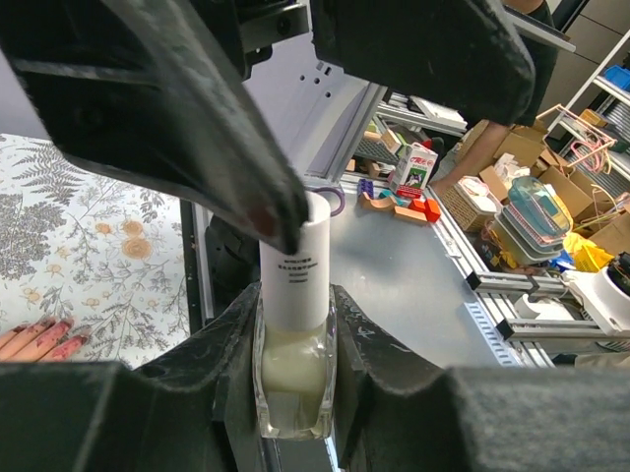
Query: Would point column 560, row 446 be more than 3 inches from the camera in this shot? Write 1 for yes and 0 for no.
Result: 0
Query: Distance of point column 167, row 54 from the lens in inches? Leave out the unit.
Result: 2.6
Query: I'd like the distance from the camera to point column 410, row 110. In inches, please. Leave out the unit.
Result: 55.1
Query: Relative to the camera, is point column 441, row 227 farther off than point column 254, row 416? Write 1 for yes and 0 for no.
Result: 1
